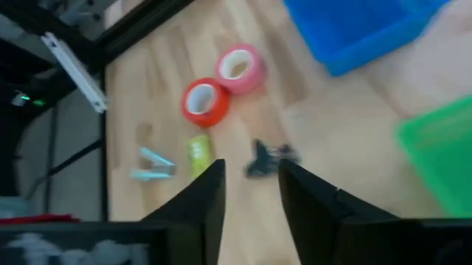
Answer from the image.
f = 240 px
The approach-axis offset between the TCP and the small teal stapler is 18.9 cm.
The gripper's remaining advance to be level with the stapler remover is 13.1 cm.
The sideways correction needed to align the end effector with the stapler remover is 2.6 cm right.
